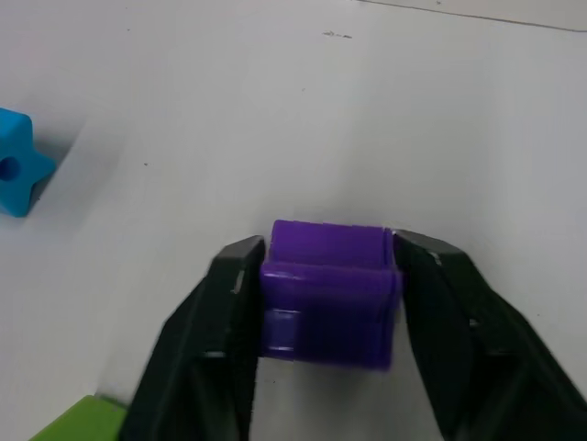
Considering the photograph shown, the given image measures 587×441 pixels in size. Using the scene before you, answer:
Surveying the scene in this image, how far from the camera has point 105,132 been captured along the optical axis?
0.441ft

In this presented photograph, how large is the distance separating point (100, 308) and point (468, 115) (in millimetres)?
138

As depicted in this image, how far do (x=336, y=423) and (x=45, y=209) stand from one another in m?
0.113

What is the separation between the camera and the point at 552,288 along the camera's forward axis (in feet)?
0.327

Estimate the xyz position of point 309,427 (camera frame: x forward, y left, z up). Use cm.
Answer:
(8.5, -0.4, -5.0)

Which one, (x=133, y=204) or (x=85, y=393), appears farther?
(x=133, y=204)

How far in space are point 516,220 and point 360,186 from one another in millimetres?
49

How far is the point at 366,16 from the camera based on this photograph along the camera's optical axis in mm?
159

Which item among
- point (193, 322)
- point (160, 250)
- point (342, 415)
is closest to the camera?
point (193, 322)

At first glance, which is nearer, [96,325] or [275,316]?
[275,316]

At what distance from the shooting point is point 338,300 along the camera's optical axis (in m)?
0.076

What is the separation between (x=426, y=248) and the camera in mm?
80

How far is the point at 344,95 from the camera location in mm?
137

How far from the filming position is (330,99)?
0.448ft

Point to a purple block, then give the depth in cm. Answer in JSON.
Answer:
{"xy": [328, 292], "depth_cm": 7.6}

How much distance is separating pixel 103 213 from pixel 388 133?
0.102 metres

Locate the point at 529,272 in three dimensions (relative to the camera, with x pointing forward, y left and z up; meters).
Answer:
(0.102, -0.069, -0.016)

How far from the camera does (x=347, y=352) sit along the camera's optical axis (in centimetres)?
7.8
